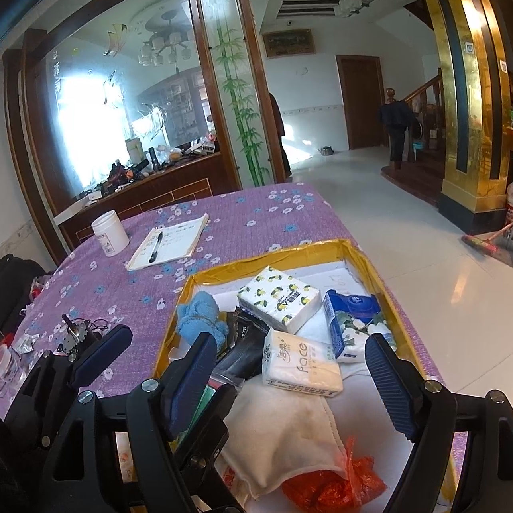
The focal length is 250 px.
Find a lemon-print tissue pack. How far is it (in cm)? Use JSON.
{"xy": [279, 297], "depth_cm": 23.9}
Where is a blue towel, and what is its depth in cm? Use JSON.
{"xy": [201, 318], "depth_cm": 22.2}
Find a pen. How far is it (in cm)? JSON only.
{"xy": [156, 249], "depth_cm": 50.7}
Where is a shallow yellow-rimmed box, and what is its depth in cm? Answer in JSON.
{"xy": [269, 257], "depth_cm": 32.5}
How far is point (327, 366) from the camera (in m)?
0.189
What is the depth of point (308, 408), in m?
0.161
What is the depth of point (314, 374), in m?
0.179
